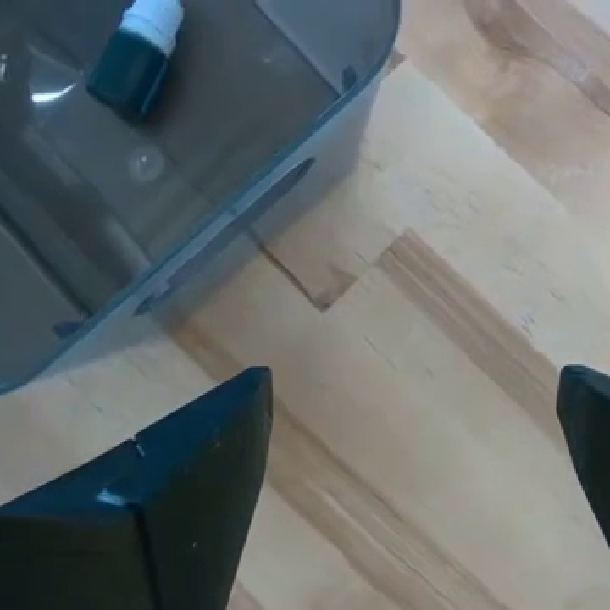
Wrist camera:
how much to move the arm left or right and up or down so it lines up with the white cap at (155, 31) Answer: Left by 8.6 cm, then up by 7.8 cm.
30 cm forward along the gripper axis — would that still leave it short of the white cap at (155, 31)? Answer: No.
